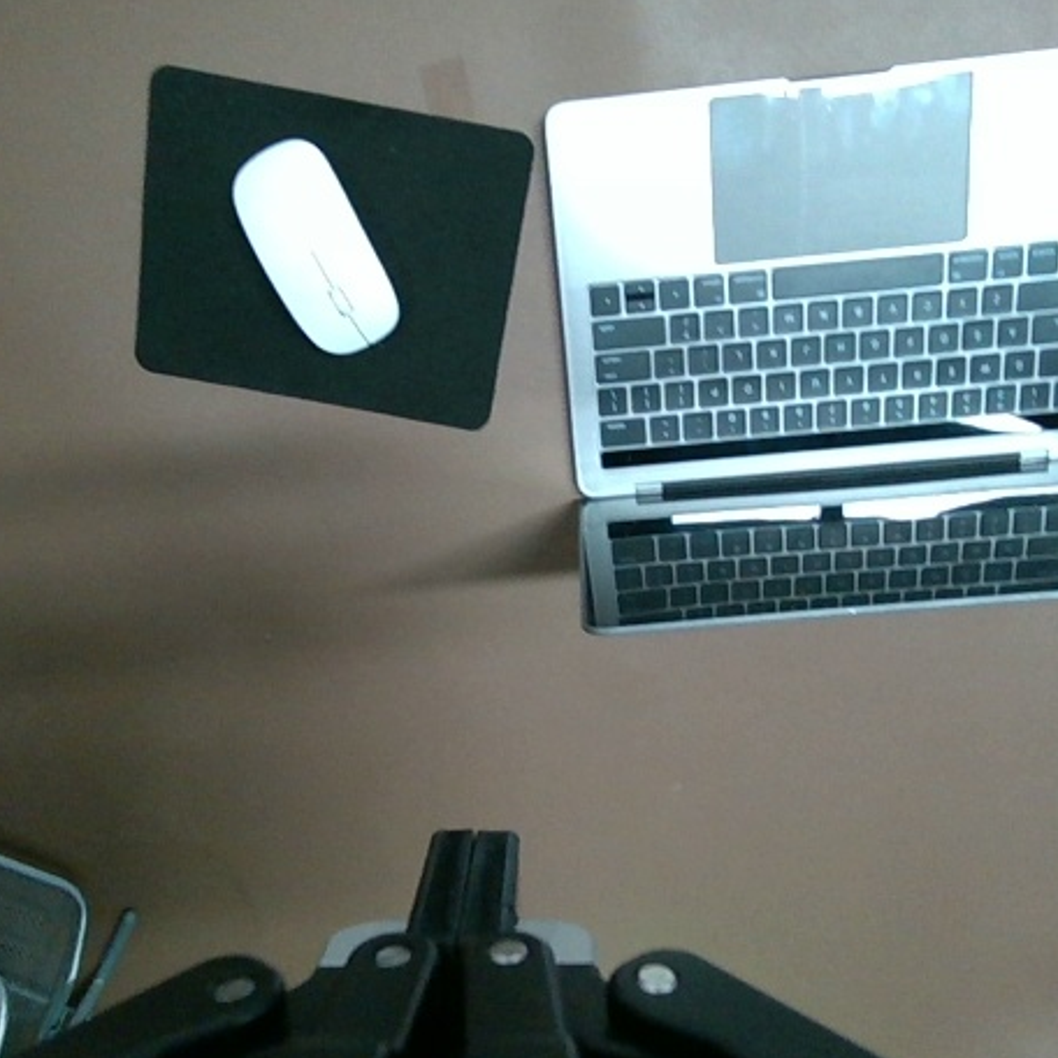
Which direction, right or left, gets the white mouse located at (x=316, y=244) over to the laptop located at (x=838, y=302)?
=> Right.
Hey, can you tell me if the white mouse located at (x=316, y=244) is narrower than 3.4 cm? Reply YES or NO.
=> NO.
